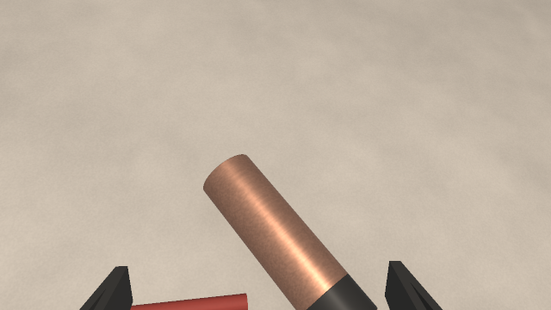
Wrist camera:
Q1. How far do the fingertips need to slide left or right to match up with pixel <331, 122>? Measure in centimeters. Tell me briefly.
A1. For pixel <331, 122>: 3 cm to the right.

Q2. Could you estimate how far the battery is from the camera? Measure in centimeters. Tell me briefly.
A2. About 13 cm.

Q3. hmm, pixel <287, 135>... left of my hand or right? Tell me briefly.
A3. Pixel <287, 135>? right.

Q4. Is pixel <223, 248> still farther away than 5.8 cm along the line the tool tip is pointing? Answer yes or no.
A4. no

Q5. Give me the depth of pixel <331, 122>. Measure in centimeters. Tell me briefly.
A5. Depth: 19 cm.

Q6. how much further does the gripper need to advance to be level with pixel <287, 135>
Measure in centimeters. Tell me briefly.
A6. Pixel <287, 135> is 9 cm ahead.

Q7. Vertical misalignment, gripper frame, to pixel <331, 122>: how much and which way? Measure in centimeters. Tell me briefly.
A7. A correction of 1 cm up.

